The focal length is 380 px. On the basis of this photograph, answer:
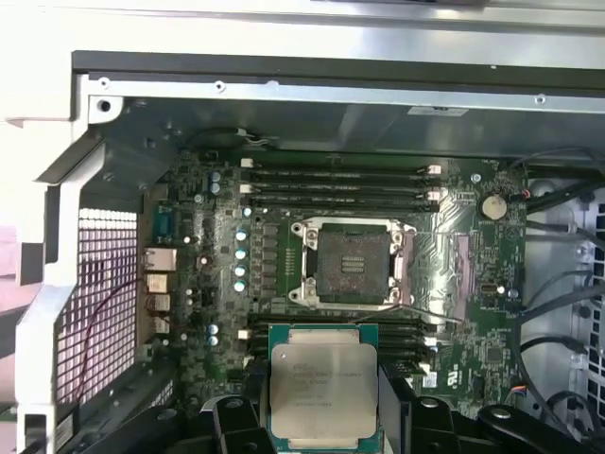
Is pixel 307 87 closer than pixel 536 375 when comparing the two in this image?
Yes

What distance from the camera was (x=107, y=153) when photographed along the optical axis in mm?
180

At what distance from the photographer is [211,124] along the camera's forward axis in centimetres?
23.5

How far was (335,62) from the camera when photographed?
0.159 metres

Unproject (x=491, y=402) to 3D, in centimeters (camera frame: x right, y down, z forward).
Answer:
(15.9, 14.4, 31.2)

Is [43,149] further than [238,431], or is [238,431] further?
[43,149]

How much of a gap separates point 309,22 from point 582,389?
1.323ft

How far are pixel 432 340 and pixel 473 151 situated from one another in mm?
151

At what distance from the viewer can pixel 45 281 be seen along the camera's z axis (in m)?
0.174

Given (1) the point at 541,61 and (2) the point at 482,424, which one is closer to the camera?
(2) the point at 482,424

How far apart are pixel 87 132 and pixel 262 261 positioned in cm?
17.3

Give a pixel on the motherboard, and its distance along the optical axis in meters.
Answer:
(473,351), 0.312 meters

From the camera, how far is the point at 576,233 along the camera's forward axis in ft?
1.059

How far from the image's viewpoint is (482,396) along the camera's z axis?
312mm

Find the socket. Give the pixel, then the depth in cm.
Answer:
(352, 266), 30.9 cm

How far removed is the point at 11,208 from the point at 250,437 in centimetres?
34.8

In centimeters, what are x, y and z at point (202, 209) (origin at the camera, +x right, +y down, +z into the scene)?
(-8.3, -1.8, 31.2)

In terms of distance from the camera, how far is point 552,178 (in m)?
0.324

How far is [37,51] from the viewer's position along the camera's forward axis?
15.9cm
